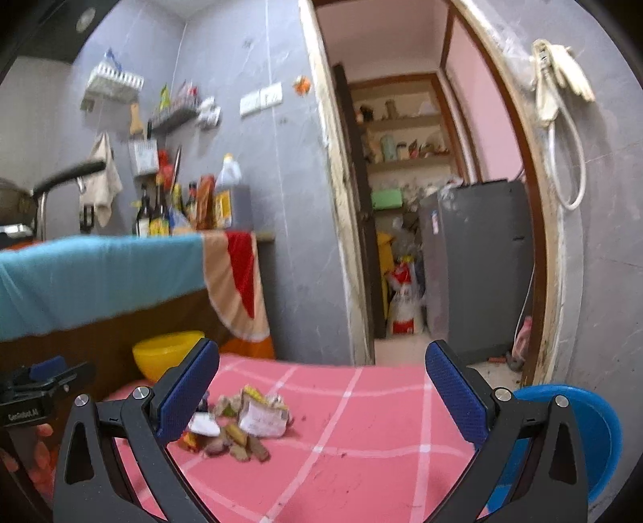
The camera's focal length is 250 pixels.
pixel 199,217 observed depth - 68.1cm
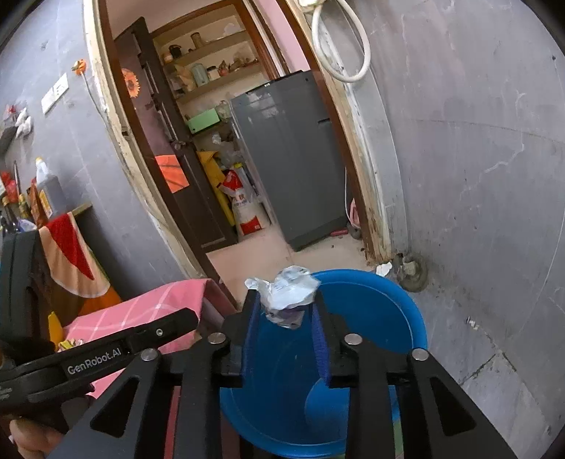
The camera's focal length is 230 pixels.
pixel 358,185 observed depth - 80.0cm
